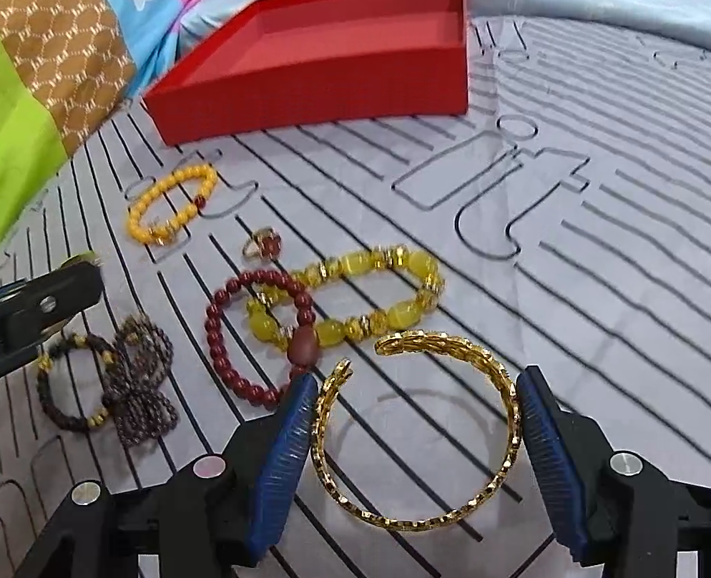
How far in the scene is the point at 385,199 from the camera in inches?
9.07

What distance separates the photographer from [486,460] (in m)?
0.139

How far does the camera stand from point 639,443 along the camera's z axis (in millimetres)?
126

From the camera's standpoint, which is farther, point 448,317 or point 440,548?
point 448,317

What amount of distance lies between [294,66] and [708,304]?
26.9 centimetres

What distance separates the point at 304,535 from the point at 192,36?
609 mm

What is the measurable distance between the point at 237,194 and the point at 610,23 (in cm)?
40.9

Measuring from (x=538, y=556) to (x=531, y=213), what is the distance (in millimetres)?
155

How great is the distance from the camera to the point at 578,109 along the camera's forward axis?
0.253 meters

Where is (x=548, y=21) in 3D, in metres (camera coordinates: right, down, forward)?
(0.189, -0.275, 0.362)

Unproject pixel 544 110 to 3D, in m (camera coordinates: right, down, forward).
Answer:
(0.122, -0.118, 0.257)

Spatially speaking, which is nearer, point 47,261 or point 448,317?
point 448,317

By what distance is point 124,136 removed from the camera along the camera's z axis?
0.368 m

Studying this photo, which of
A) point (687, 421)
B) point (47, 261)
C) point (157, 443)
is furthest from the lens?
point (47, 261)

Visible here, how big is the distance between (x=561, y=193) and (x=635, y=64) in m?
0.207

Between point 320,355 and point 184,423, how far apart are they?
67mm

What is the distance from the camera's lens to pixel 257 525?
68 millimetres

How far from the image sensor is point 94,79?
0.396 metres

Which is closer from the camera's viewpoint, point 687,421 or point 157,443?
point 687,421

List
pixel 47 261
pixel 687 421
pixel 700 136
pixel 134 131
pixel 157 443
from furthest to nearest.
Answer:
1. pixel 134 131
2. pixel 47 261
3. pixel 700 136
4. pixel 157 443
5. pixel 687 421

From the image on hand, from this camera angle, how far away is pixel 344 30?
0.417 meters

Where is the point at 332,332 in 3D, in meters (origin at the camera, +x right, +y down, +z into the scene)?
(-0.009, 0.018, 0.181)

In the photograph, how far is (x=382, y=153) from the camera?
256mm
